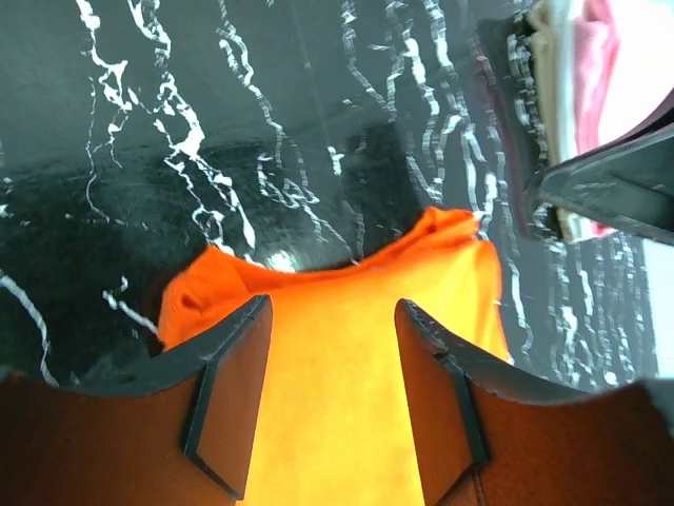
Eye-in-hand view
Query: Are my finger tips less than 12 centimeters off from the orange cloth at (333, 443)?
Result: Yes.
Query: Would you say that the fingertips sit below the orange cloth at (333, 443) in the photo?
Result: No.
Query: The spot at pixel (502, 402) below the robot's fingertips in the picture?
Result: Yes.
